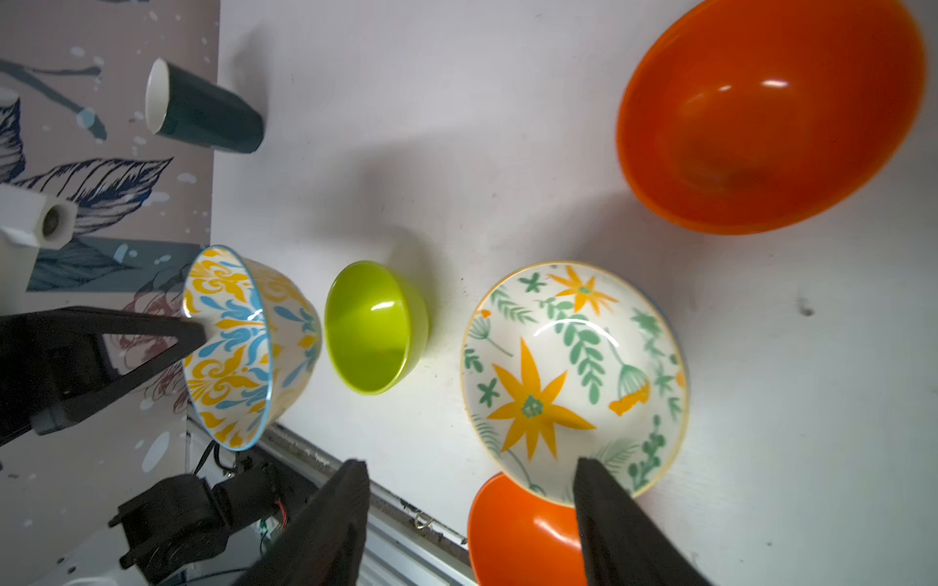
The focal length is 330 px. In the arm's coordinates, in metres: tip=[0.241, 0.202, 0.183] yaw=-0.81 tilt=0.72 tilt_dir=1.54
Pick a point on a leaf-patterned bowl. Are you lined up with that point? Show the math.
Leaf-patterned bowl: pixel (574, 373)
Where the gripper would land if it went straight down: (581, 381)
Offset right in the picture ≈ -0.004 m
Offset up in the picture ≈ 0.004 m
Picture right, in the arm's axes = (cos(yaw), sin(yaw)) = (cos(-0.81), sin(-0.81)) = (0.689, -0.724)
Picture up, in the arm's axes = (-sin(yaw), cos(yaw)) = (0.724, 0.689)
Move = offset right × picture right + offset up × picture up = -0.004 × (0.689, -0.724) + 0.004 × (0.724, 0.689) = (0.000, 0.006) m
New position = tip + move = (0.241, 0.202) + (0.000, 0.006) = (0.241, 0.208) m
Length of the move = √(0.000² + 0.006²) = 0.006 m
Lined up (within 0.02 m)? 0.006 < 0.02, so yes
